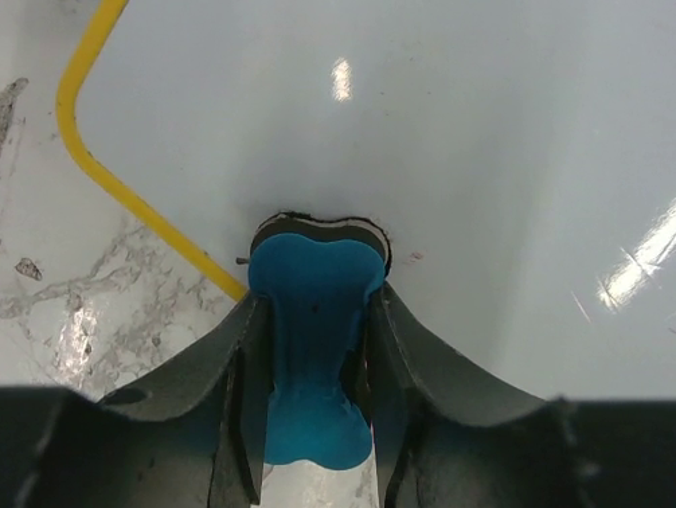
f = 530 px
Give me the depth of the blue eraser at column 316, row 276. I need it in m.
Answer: Its depth is about 0.129 m.
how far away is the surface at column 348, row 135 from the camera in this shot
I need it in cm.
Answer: I'd say 14.1 cm.
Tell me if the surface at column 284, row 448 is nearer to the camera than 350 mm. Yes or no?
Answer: yes
